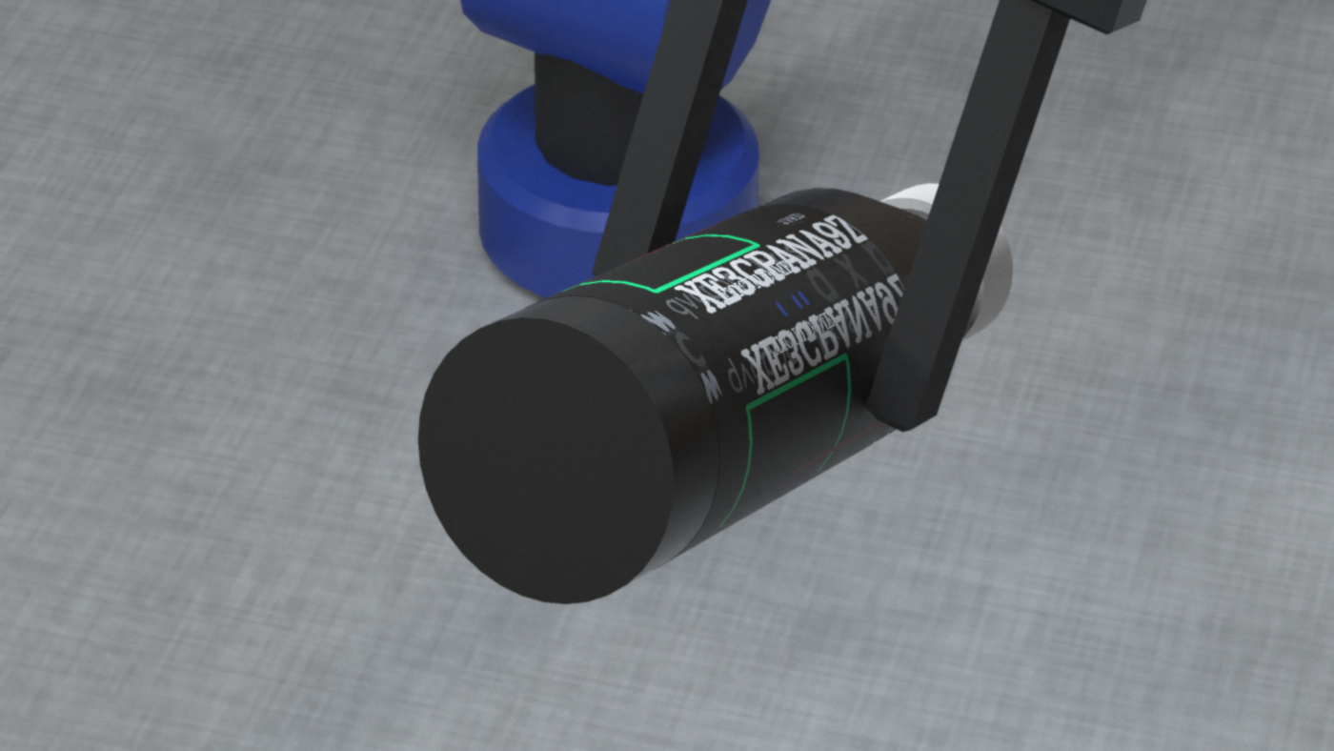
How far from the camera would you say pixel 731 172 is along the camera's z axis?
45.37 inches

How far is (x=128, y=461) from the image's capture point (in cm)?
110.4

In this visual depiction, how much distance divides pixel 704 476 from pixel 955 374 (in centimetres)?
50.9

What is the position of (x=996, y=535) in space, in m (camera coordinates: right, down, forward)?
(0.088, 0.043, 1.084)

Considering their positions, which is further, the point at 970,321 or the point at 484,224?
the point at 484,224

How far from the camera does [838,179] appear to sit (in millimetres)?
1210

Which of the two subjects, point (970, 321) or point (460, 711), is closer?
point (970, 321)

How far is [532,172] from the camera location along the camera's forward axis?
1.151 m

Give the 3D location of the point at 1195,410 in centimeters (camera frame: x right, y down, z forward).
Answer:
(14.6, 1.0, 112.6)

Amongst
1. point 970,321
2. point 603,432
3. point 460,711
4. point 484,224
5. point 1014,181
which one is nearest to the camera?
point 603,432

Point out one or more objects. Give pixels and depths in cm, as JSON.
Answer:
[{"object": "bottle", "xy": [674, 391], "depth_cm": 63.0}]

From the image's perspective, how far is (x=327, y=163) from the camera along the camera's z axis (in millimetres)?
1213

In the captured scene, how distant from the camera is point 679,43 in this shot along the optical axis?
0.685 metres

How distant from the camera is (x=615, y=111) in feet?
3.709

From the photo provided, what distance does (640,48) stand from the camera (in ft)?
3.596

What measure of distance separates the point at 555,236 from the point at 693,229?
0.128 feet

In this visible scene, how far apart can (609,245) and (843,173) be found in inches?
20.30

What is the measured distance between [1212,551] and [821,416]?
42.9 centimetres
